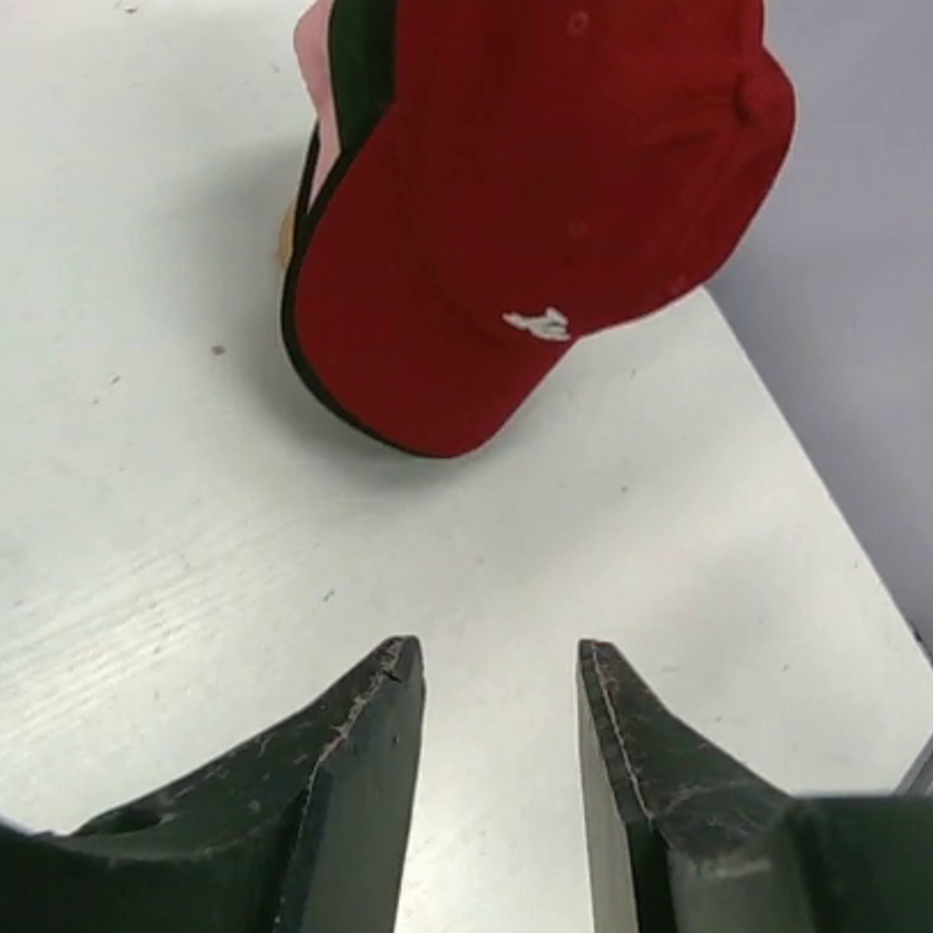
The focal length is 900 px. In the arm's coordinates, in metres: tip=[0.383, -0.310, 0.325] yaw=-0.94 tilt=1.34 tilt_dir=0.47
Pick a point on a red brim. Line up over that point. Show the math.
Red brim: at (418, 372)
Where the gripper would land: (122, 828)
Offset right in the image: about 0.077 m
Offset up in the image: about 0.204 m
Image right, in the arm's axes = (cos(yaw), sin(yaw)) = (cos(-0.94), sin(-0.94)) = (0.590, -0.808)
Image up, in the arm's axes = (-sin(yaw), cos(yaw)) = (0.808, 0.590)
Move = offset right * image right + offset up * image up = 0.077 * (0.590, -0.808) + 0.204 * (0.808, 0.590) = (0.210, 0.058) m
New position = tip + move = (0.383, -0.310) + (0.210, 0.058) = (0.593, -0.252) m
Length of the move = sqrt(0.210^2 + 0.058^2) = 0.218 m
Lined up already (within 0.02 m)? 0.218 >= 0.02, so no
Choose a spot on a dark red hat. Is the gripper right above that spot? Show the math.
Dark red hat: at (555, 166)
Where the gripper would land: (122, 828)
Offset right in the image: about 0.068 m
Offset up in the image: about 0.219 m
Image right, in the arm's axes = (cos(yaw), sin(yaw)) = (cos(-0.94), sin(-0.94)) = (0.590, -0.808)
Image up, in the arm's axes = (-sin(yaw), cos(yaw)) = (0.808, 0.590)
Move = offset right * image right + offset up * image up = 0.068 * (0.590, -0.808) + 0.219 * (0.808, 0.590) = (0.217, 0.074) m
New position = tip + move = (0.383, -0.310) + (0.217, 0.074) = (0.600, -0.236) m
Length of the move = sqrt(0.217^2 + 0.074^2) = 0.229 m
Lined up (within 0.02 m)? 0.229 >= 0.02, so no
